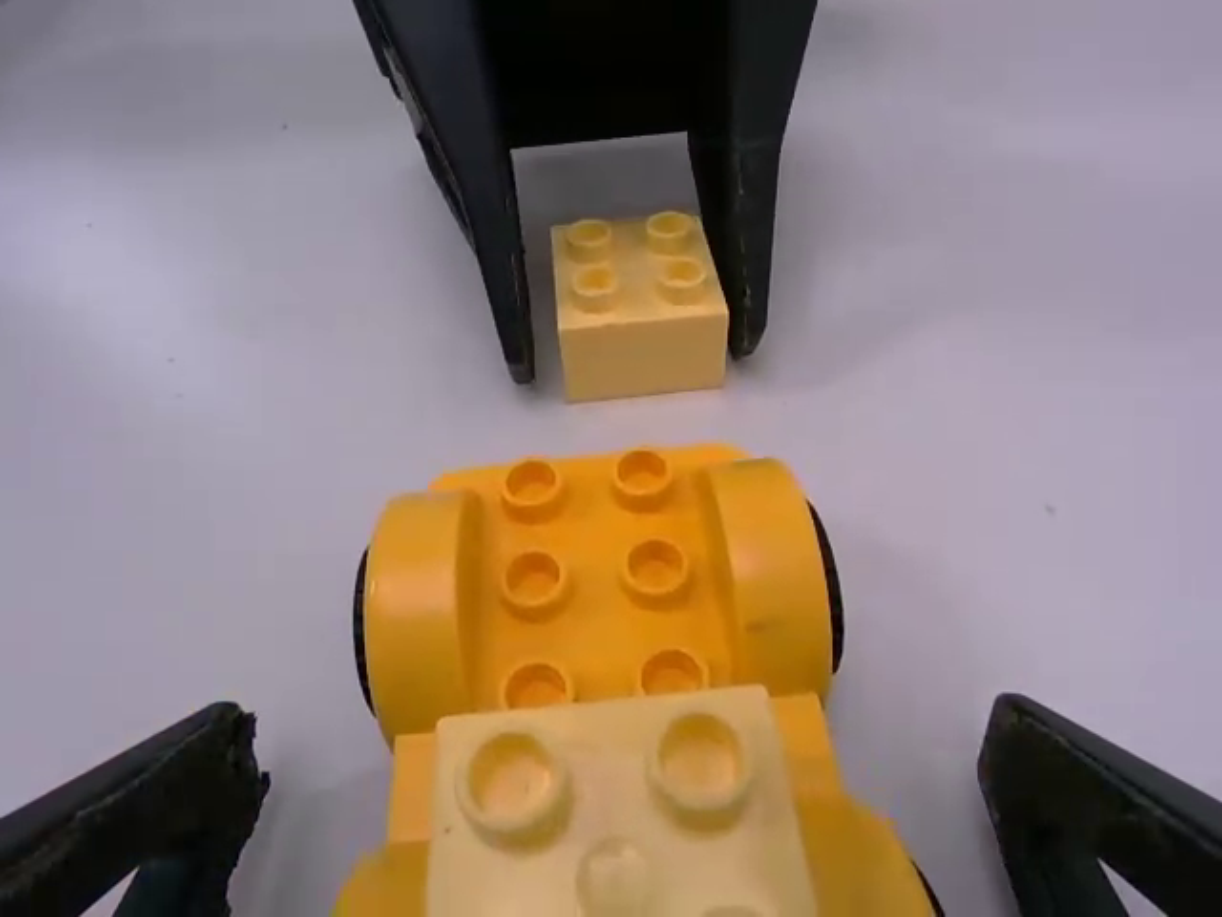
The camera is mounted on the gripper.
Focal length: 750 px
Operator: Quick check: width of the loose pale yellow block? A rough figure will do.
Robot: Roughly 3 centimetres.
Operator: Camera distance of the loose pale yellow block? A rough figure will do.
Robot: The loose pale yellow block sits about 15 centimetres away.
